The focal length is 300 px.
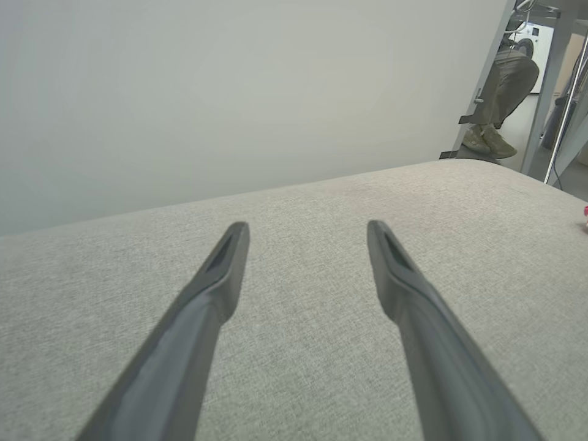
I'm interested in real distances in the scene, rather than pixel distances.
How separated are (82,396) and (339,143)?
0.530 m

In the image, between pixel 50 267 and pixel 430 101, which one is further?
pixel 430 101

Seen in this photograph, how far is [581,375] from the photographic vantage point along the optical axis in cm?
18.6

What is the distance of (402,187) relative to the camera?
0.406 metres

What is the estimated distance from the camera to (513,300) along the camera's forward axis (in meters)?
0.234

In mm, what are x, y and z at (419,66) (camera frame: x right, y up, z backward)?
(247, 303, -568)

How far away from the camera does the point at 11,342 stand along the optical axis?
0.563ft

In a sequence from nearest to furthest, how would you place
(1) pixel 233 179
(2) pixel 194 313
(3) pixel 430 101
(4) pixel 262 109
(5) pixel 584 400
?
1. (2) pixel 194 313
2. (5) pixel 584 400
3. (4) pixel 262 109
4. (1) pixel 233 179
5. (3) pixel 430 101

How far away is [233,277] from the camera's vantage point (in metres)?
0.083

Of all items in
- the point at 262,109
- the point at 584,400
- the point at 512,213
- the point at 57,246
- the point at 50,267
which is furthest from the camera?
the point at 262,109

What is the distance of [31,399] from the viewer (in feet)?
0.486

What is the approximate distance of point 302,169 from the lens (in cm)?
57.1

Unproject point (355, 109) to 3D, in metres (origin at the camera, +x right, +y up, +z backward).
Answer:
(0.116, 0.210, -0.554)

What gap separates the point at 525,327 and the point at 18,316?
1.137 ft

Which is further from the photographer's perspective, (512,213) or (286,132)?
(286,132)

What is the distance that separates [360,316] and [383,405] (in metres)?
0.057

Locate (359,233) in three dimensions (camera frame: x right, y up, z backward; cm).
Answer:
(6.4, -1.2, -29.1)

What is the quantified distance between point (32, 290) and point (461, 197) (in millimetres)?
450

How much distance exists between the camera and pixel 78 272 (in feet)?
0.734

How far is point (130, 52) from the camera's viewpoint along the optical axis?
360 millimetres

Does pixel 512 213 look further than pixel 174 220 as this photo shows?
Yes

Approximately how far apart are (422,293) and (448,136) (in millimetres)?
768

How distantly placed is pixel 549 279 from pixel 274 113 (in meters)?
0.414
